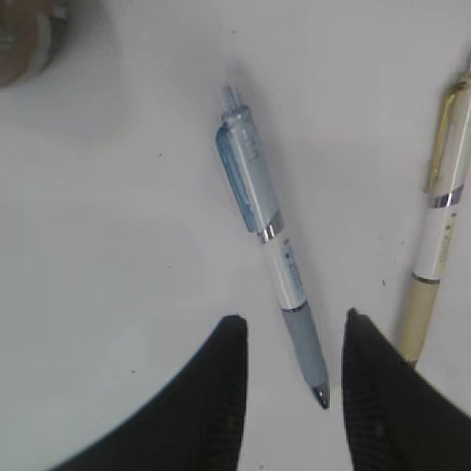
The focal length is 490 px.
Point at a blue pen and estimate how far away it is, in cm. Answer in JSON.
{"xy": [268, 239], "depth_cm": 19.7}
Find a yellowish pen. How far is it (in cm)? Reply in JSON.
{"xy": [445, 213], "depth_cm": 19.9}
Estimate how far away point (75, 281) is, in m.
0.20
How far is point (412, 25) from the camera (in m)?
0.18
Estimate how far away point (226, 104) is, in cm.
18.2
